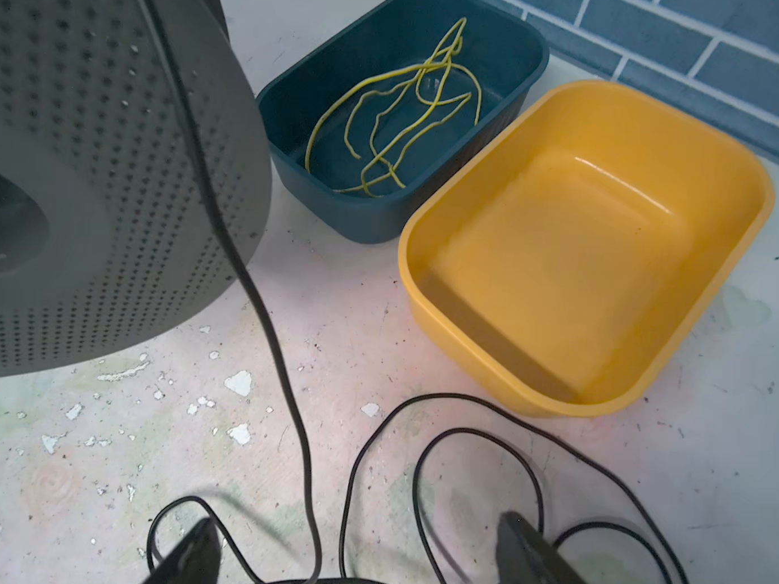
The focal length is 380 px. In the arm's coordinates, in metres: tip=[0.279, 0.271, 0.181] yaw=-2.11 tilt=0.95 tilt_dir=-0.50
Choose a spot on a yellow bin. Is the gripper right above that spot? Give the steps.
Yellow bin: pixel (571, 251)
Where the gripper would land: (366, 531)
Gap right in the image ≈ 0.172 m
Gap up in the image ≈ 0.188 m
Image right, in the arm's axes = (cos(yaw), sin(yaw)) = (cos(-2.11), sin(-2.11)) = (-0.513, -0.858)
Image up, in the arm's axes = (-sin(yaw), cos(yaw)) = (0.858, -0.513)
Move = gap right · image right + gap up · image up = 0.172 · (-0.513, -0.858) + 0.188 · (0.858, -0.513) = (0.073, -0.244) m
New position = tip + move = (0.279, 0.271) + (0.073, -0.244) = (0.352, 0.027) m
Length of the move = √(0.073² + (-0.244)²) = 0.255 m
Lined up (within 0.02 m)? 0.255 ≥ 0.02, so no
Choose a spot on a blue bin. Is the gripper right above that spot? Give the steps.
Blue bin: pixel (391, 40)
Where the gripper would land: (366, 531)
Gap right in the image ≈ 0.037 m
Gap up in the image ≈ 0.411 m
Image right, in the arm's axes = (cos(yaw), sin(yaw)) = (cos(-2.11), sin(-2.11)) = (-0.513, -0.858)
Image up, in the arm's axes = (-sin(yaw), cos(yaw)) = (0.858, -0.513)
Move = gap right · image right + gap up · image up = 0.037 · (-0.513, -0.858) + 0.411 · (0.858, -0.513) = (0.334, -0.243) m
New position = tip + move = (0.279, 0.271) + (0.334, -0.243) = (0.613, 0.028) m
Length of the move = √(0.334² + (-0.243)²) = 0.413 m
Lined up (within 0.02 m)? 0.413 ≥ 0.02, so no
